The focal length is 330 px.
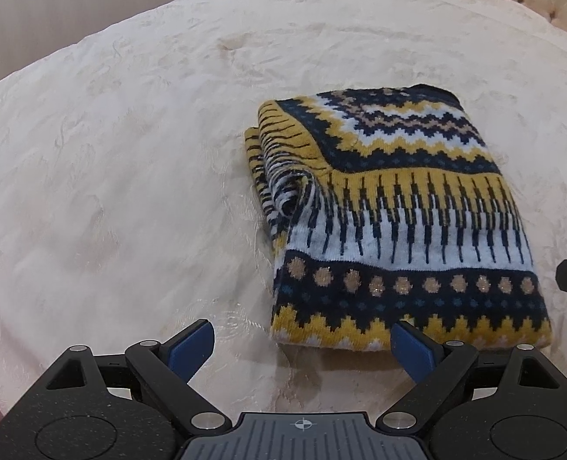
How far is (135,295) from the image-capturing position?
0.206 metres

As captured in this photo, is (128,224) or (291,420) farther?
(128,224)

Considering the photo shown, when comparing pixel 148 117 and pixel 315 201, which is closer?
pixel 315 201

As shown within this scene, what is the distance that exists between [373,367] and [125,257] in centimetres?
18.9

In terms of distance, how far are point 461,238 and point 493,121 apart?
0.799ft

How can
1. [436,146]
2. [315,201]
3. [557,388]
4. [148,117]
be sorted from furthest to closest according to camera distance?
[148,117], [436,146], [315,201], [557,388]

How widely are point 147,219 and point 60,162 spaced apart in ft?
0.532

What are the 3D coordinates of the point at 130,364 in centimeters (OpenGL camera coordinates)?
(-4.5, -3.8, -8.0)

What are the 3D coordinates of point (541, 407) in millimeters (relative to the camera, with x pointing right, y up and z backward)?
(59, -40, -48)

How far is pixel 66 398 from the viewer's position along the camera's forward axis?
2.28 inches

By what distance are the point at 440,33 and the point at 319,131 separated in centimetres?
43.7

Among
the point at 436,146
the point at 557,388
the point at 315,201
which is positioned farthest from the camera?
the point at 436,146

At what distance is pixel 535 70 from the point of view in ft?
1.305

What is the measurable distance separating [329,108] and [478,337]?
0.214 metres

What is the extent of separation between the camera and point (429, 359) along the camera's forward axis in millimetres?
95

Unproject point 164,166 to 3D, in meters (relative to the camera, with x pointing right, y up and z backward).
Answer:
(-0.107, 0.058, -0.276)

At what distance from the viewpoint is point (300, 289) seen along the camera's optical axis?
0.176 meters

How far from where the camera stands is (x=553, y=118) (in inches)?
12.91

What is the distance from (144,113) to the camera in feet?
1.084

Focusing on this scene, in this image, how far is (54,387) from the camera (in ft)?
0.224

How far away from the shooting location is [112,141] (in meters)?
0.304

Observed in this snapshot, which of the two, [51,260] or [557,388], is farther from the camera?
[51,260]

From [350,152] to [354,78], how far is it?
201 mm
